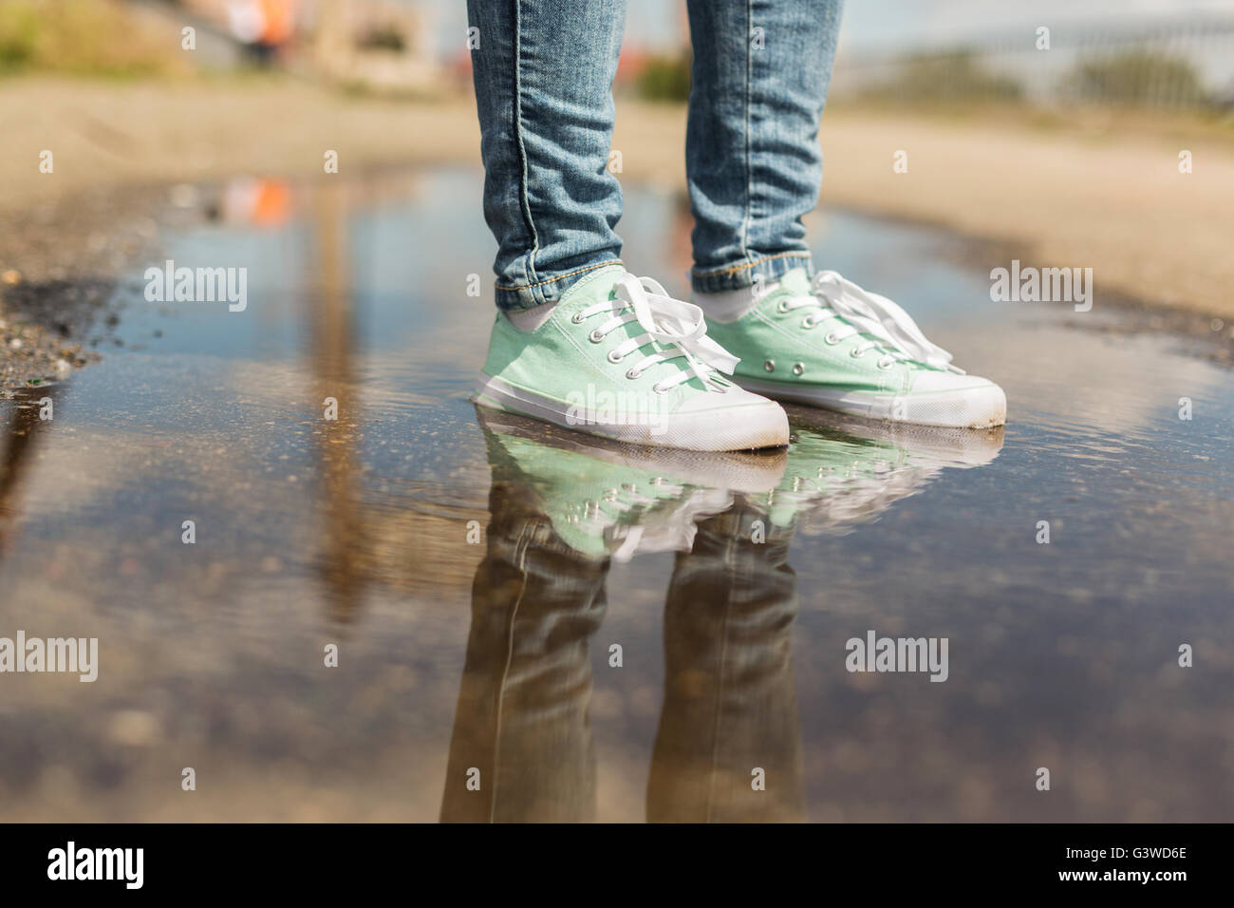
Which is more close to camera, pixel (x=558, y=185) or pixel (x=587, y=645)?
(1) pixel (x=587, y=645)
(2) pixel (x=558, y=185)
(1) pixel (x=587, y=645)
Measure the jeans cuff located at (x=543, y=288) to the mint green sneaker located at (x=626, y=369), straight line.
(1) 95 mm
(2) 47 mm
(1) 95 mm
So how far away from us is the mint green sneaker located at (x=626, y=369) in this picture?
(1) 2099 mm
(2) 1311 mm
(2) 1311 mm
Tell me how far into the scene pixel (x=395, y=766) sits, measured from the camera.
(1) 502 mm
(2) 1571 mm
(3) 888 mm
(3) 888 mm
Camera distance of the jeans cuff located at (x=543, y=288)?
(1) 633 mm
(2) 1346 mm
(2) 1346 mm
